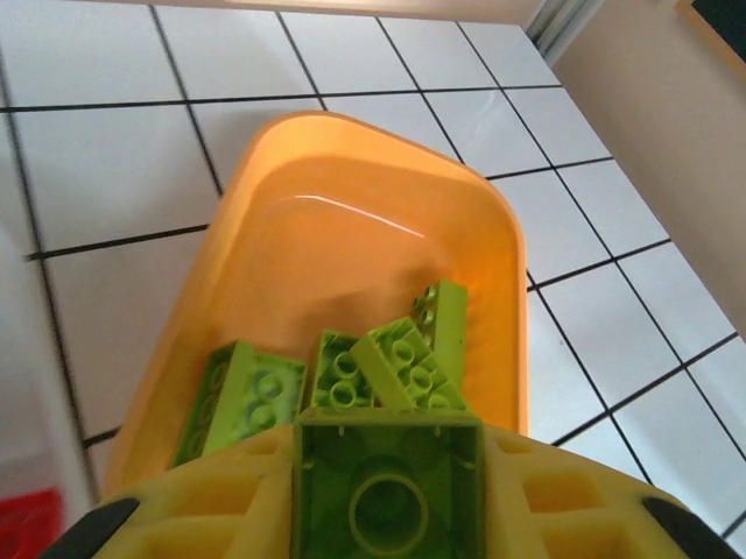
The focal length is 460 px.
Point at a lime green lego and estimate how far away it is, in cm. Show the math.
Pixel: (405, 375)
Opposite edges: (376, 397), (435, 359)
Size in the image = sqrt((435 - 376)**2 + (397 - 359)**2) = 70 px
True size ~ 3.6 cm
Distance from the camera = focal length * true size / size in the image = 460 * 3.6 / 70 = 23.7 cm
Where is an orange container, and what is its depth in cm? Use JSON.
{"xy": [340, 218], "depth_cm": 30.5}
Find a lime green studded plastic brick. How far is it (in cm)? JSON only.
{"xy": [389, 483], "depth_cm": 8.2}
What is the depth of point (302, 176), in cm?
28.6
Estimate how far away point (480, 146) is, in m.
0.40
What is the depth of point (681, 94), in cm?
46.4
